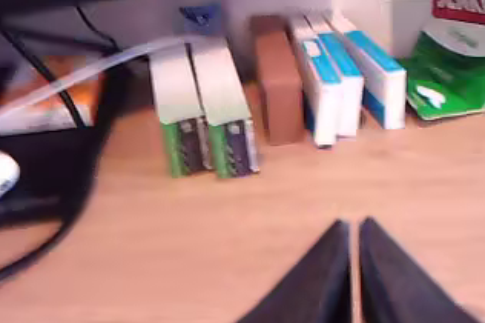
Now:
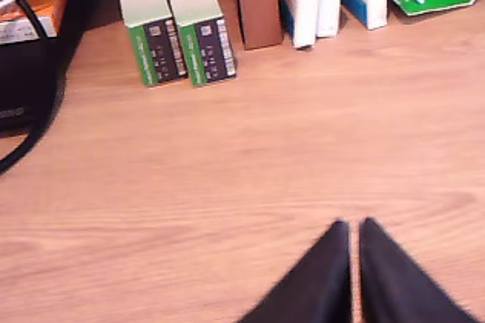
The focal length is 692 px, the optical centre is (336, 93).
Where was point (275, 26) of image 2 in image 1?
[298, 124]
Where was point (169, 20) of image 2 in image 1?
[201, 119]
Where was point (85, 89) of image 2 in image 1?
[116, 178]
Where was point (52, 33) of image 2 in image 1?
[89, 122]
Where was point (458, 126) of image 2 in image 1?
[470, 236]
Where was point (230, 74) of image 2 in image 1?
[254, 170]
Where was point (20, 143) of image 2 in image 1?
[54, 233]
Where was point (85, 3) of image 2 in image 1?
[118, 89]
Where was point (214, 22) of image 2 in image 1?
[242, 122]
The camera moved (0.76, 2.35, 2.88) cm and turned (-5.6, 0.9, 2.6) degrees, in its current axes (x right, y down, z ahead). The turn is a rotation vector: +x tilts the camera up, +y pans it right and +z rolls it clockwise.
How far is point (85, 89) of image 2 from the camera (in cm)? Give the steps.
Same point in image 1: (116, 178)
Lens distortion: small
Corrected for the turn = (116, 178) rotated by (5.6, -0.9, -2.6) degrees = (108, 120)
Shift in y = 120 - 89 = 31 px
Pixels from centre = 120 - 93 = 27 px
Depth = (focal length * move down - pixels from centre * move ahead) / shift = (692 * 2.35 - 27 * 2.88) / 31 = (1626.2 - 77.76) / 31 = 1548.44 / 31 = 49.9 cm
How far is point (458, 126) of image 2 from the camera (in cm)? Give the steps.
Same point in image 1: (470, 236)
Lens distortion: small
Corrected for the turn = (470, 236) rotated by (5.6, -0.9, -2.6) degrees = (462, 161)
Shift in y = 161 - 126 = 35 px
Pixels from centre = 161 - 93 = 68 px
Depth = (focal length * move down - pixels from centre * move ahead) / shift = (692 * 2.35 - 68 * 2.88) / 35 = (1626.2 - 195.84) / 35 = 1430.36 / 35 = 40.9 cm
